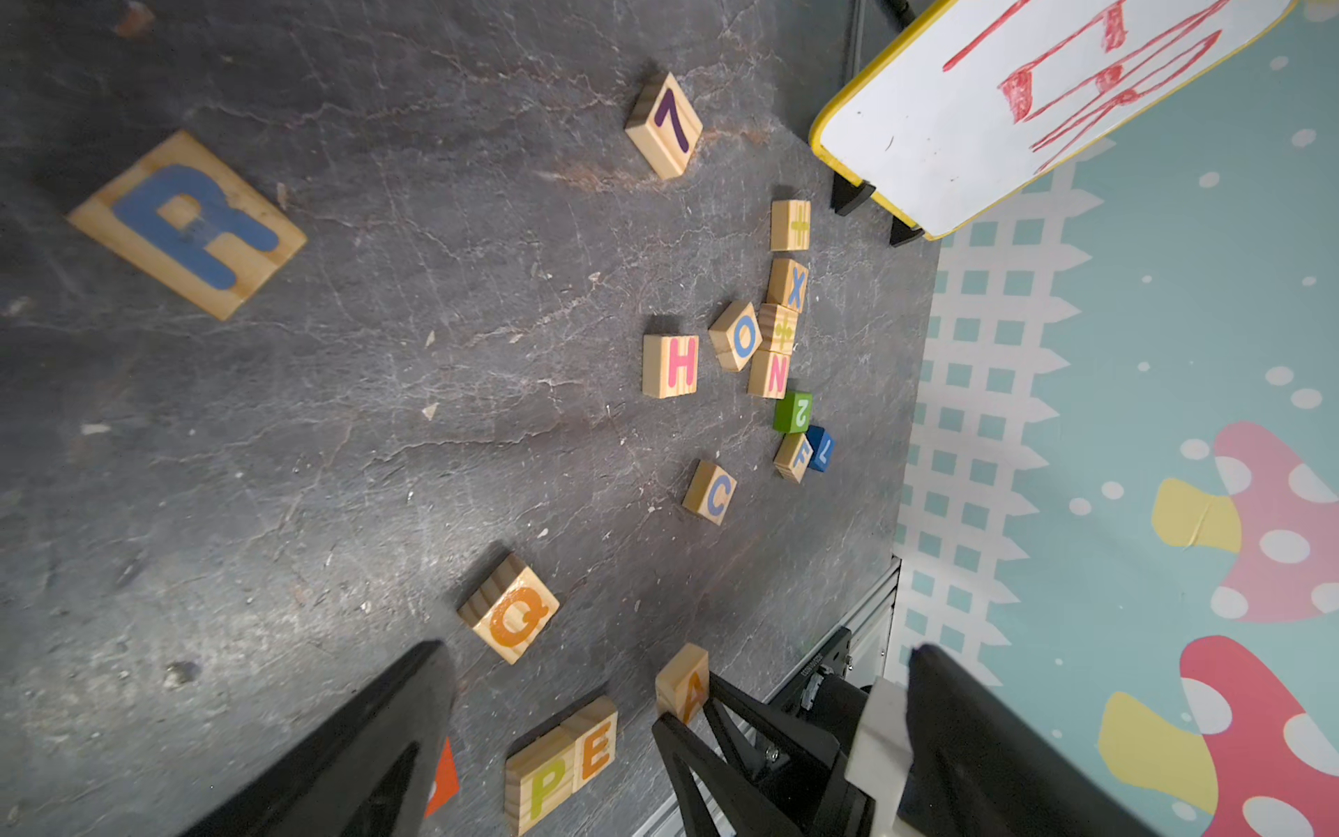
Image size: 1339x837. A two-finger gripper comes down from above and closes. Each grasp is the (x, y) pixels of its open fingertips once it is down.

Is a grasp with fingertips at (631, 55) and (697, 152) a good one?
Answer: Yes

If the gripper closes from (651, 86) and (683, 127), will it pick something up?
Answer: No

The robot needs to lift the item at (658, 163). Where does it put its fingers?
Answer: [[628, 190], [687, 77]]

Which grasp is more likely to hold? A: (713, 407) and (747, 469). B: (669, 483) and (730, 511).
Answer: B

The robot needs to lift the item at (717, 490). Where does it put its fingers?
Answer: [[681, 448], [722, 535]]

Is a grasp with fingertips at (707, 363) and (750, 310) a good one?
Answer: Yes

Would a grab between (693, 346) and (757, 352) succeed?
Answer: No

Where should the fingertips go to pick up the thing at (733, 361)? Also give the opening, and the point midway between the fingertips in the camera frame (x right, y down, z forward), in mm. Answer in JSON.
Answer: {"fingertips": [[716, 287], [741, 377]], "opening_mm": 62, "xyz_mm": [35, -43, 296]}

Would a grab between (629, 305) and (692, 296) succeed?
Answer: No

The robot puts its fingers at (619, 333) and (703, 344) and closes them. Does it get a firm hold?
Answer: Yes

